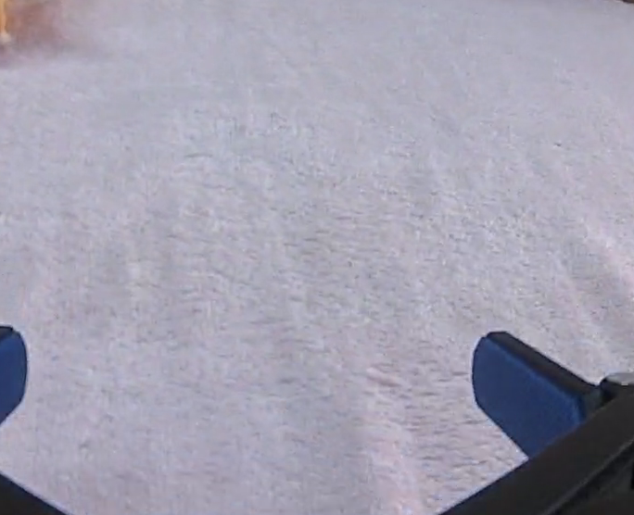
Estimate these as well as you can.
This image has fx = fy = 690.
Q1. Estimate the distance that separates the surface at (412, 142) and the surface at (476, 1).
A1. I'd say 18.4 cm.

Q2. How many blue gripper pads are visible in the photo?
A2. Two

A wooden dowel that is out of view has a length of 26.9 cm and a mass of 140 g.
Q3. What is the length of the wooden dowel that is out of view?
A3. The length of the wooden dowel is 26.9 cm.

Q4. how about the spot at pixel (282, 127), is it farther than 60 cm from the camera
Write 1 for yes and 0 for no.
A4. 0

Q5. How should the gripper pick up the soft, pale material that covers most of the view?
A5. It should gently pinch a raised fold of the material and lift slowly to avoid pulling or snagging it.

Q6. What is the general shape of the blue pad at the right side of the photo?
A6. Roughly rectangular with angled corners

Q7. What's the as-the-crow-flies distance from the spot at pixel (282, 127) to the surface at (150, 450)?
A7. That's roughly 15.6 cm.

